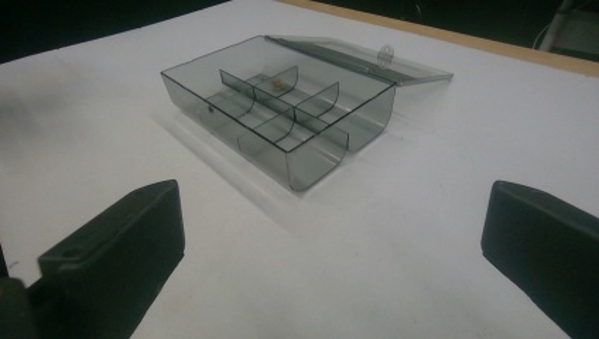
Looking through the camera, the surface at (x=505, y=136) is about 26.6 centimetres away.
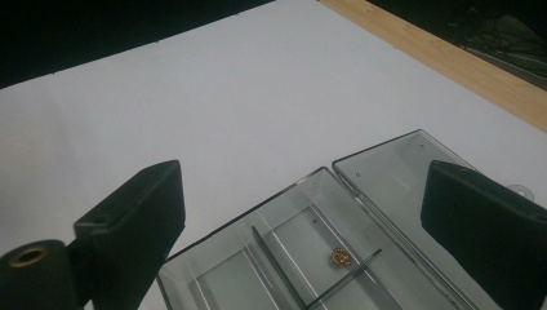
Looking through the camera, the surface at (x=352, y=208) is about 18.8 centimetres away.
